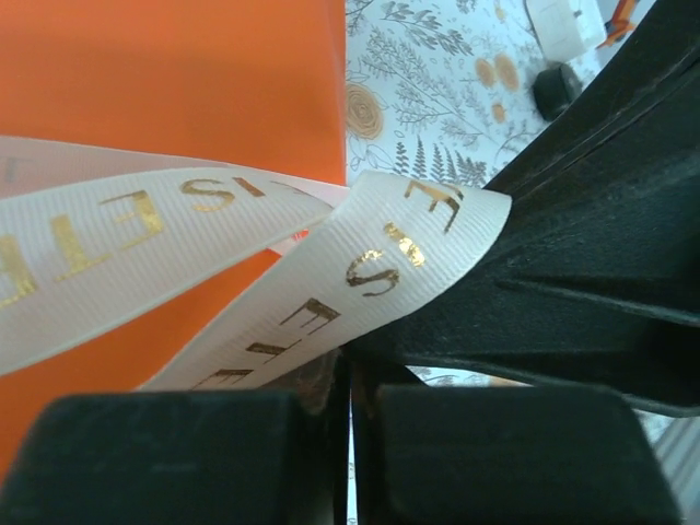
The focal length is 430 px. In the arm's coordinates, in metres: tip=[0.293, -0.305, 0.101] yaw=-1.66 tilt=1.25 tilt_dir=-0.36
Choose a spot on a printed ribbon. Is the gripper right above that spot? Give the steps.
Printed ribbon: at (111, 232)
Where the gripper would land: (349, 317)
Gap right in the picture ≈ -0.082 m
Gap up in the picture ≈ 0.001 m
Picture right, in the arm's axes = (cos(yaw), sin(yaw)) = (cos(-1.66), sin(-1.66)) = (-0.089, -0.996)
Picture up, in the arm's axes = (-sin(yaw), cos(yaw)) = (0.996, -0.089)
Move = gap right · picture right + gap up · picture up = -0.082 · (-0.089, -0.996) + 0.001 · (0.996, -0.089) = (0.008, 0.082) m
Goal = tip + move = (0.293, -0.305) + (0.008, 0.082) = (0.301, -0.223) m
Distance to move = √(0.008² + 0.082²) = 0.082 m
Lined up (within 0.02 m)? 0.082 ≥ 0.02, so no
